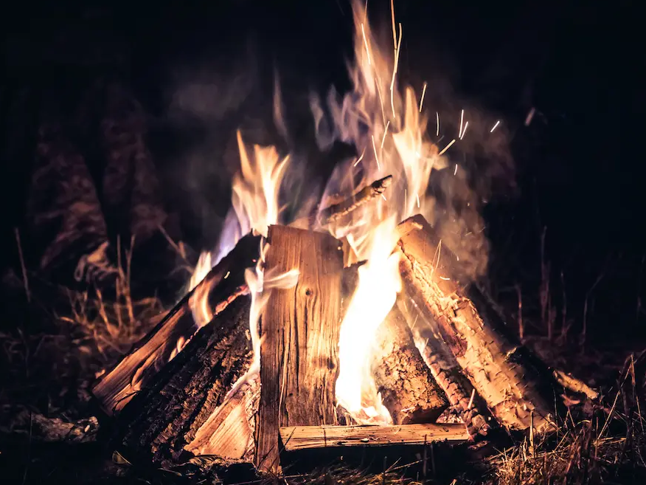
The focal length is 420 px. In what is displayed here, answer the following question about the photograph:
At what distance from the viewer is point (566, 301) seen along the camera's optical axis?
4851 millimetres

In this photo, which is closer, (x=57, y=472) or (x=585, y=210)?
(x=57, y=472)

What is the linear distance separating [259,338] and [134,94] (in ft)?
17.2

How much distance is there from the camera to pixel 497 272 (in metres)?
5.54

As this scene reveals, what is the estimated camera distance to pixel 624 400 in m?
1.81

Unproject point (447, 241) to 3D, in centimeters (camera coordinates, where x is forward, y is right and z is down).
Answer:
(299, 90, -1)

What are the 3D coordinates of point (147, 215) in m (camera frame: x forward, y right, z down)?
(5.90, -2.41, -0.38)

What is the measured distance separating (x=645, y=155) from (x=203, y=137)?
6482mm

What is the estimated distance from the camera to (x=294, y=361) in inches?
90.7

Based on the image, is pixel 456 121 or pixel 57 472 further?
pixel 456 121

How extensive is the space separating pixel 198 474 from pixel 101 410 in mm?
824

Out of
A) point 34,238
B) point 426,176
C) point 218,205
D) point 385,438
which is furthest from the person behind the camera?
point 218,205

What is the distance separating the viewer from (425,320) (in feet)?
8.48

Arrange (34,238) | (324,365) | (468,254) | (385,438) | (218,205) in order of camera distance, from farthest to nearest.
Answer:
(218,205) > (34,238) > (468,254) > (324,365) > (385,438)

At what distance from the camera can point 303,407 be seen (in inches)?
86.9

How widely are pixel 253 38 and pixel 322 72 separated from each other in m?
1.14

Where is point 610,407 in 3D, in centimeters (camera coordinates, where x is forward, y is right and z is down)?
(213, 150, 86)

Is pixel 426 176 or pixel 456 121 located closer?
pixel 426 176

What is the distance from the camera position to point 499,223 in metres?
6.00

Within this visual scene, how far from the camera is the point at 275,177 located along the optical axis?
3.13 metres

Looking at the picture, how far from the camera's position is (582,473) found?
163 cm

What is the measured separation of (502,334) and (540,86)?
212 inches

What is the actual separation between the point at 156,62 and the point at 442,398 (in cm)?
604
